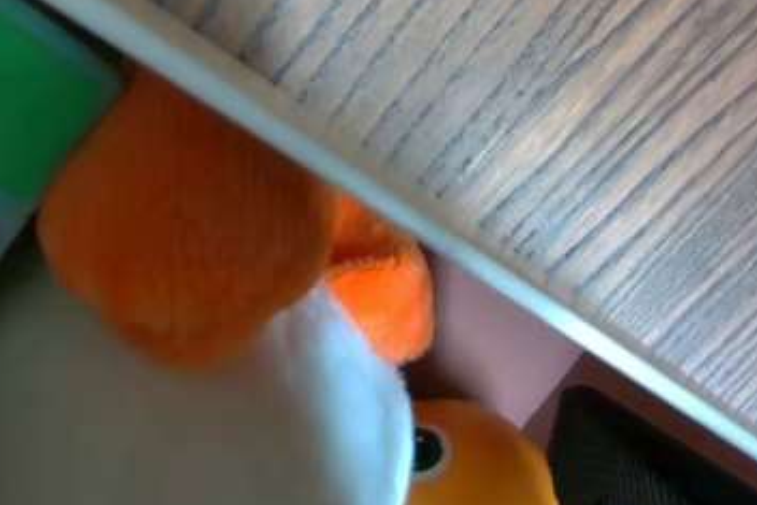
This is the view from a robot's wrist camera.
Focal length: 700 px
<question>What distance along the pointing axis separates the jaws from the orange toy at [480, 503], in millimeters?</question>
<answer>5 mm</answer>
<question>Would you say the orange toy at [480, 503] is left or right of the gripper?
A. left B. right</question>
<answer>B</answer>
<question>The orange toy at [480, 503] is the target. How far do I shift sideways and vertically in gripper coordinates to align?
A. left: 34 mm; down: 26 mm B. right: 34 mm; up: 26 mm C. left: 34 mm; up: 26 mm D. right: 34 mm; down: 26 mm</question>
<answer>D</answer>
